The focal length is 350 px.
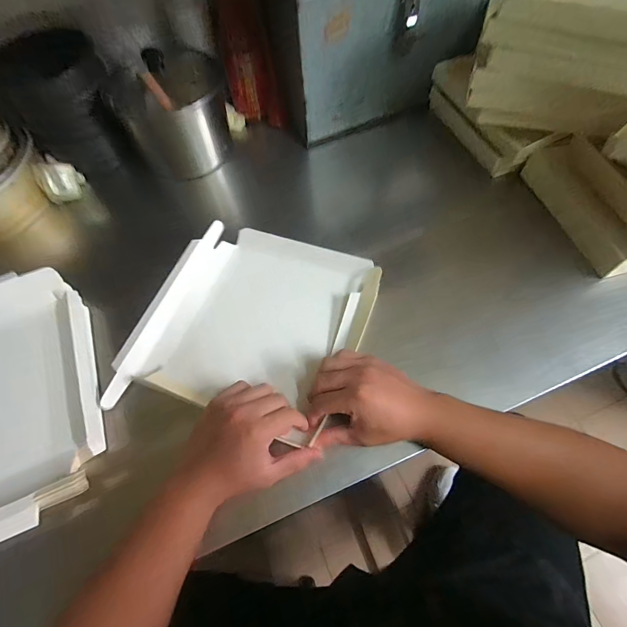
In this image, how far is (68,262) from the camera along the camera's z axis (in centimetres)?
68.0

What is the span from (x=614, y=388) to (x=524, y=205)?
1.01m

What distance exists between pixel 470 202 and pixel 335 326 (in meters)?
0.43

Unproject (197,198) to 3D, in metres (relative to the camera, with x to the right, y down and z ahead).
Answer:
(-0.238, -0.237, 0.727)

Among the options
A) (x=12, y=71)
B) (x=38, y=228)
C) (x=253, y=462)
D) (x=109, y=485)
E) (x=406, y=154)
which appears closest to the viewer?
(x=253, y=462)

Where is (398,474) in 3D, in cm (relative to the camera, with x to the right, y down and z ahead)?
(26.3, 49.9, 109.6)

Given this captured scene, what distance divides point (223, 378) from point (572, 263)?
0.55 meters

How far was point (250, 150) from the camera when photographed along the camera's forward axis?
75.5 centimetres

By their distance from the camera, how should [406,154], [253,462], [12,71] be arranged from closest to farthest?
[253,462] → [12,71] → [406,154]

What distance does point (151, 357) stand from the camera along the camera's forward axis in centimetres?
47.2

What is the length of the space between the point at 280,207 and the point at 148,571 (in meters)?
0.70

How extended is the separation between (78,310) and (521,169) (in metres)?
0.71

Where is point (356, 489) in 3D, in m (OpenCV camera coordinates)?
(0.128, 0.524, 1.052)

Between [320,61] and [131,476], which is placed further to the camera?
[320,61]

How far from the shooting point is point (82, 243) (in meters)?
0.69

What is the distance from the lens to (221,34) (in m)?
0.59

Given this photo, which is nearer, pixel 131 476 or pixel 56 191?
pixel 131 476

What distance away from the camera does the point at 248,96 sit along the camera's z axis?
25.85 inches

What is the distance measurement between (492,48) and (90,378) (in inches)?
26.06

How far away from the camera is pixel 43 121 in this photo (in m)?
0.58

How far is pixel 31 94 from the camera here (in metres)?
0.56

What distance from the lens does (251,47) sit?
609 millimetres

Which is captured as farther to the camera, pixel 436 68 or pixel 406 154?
pixel 406 154
